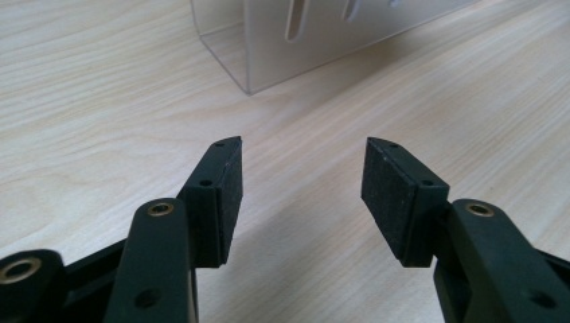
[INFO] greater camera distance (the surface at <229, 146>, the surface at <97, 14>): the surface at <97, 14>
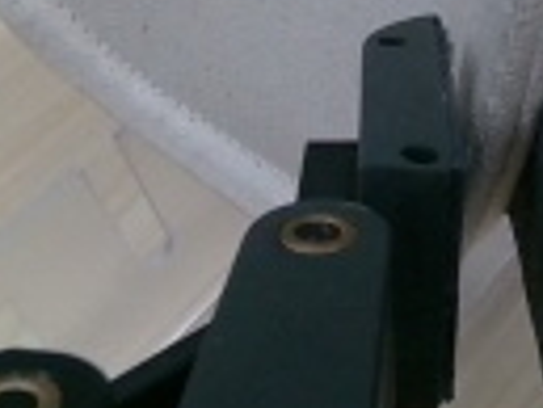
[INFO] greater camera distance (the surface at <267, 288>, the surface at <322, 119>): the surface at <322, 119>
